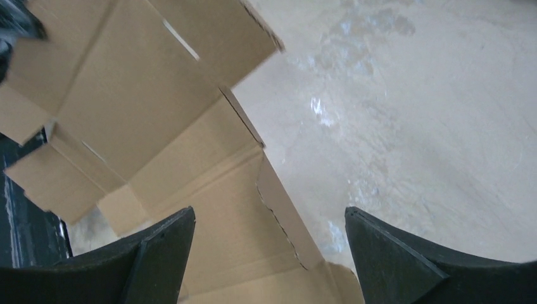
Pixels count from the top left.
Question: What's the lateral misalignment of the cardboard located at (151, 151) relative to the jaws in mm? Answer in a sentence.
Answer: The side-to-side move that centers the gripper on the cardboard is 109 millimetres to the left.

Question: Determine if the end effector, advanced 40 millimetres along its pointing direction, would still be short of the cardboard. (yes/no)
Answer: Yes.

